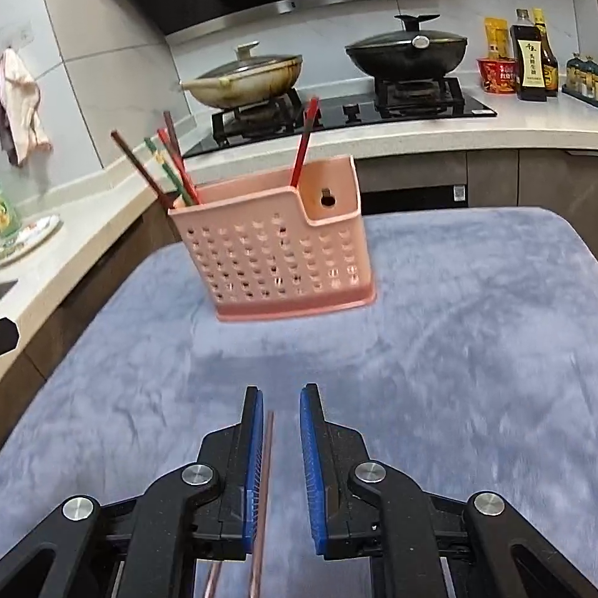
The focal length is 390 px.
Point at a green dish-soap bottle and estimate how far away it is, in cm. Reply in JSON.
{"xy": [4, 217], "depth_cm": 84.7}
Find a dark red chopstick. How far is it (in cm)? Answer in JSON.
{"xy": [313, 105], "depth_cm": 31.8}
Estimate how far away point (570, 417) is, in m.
0.228
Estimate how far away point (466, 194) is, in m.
0.727
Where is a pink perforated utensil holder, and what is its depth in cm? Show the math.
Position in the image: (271, 249)
Edge pixels: (194, 262), (363, 228)
Apparent size = sqrt((363 - 194)^2 + (262 - 228)^2) = 172 px
Physical size: about 17.7 cm
Distance = focal length * physical size / apparent size = 390 * 17.7 / 172 = 40.1 cm
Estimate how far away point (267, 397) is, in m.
0.339
